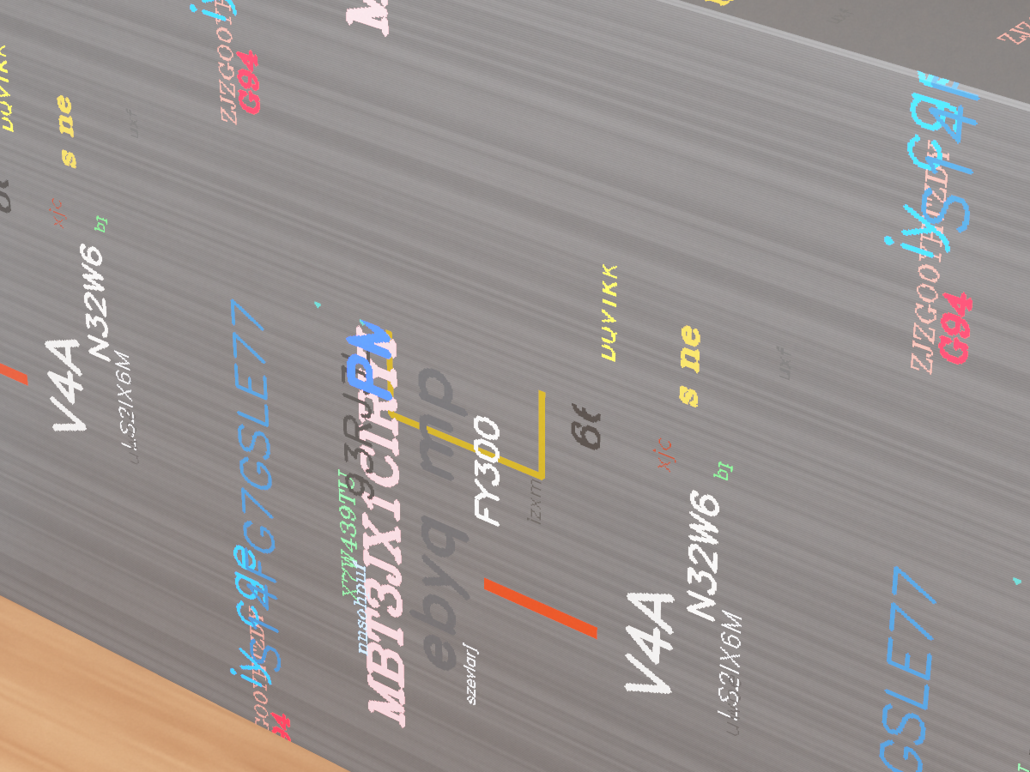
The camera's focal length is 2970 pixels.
camera to the surface at (435,174) distance pls
I need it in mm.
Answer: Its depth is about 525 mm.
I need the actual distance from the surface at (968,1) to the surface at (819,753), not the on-screen one. I need it in mm.
Answer: Best guess: 137 mm.
So how far away from us is the surface at (819,753) in this picture? I need it in mm.
Answer: I'd say 523 mm.
Taking depth into account, what's the distance between the surface at (311,307) and the surface at (280,64)? I need it in mm.
Answer: Straight line: 49 mm.
What distance is the surface at (280,64) from the camera at? I need it in mm.
Answer: Close to 538 mm.
Depth estimate for the surface at (755,575), please. I need it in mm.
Answer: About 515 mm.
Please tell me the depth of the surface at (968,1) as seen from the camera. I need it in mm.
Answer: Looks like 474 mm.
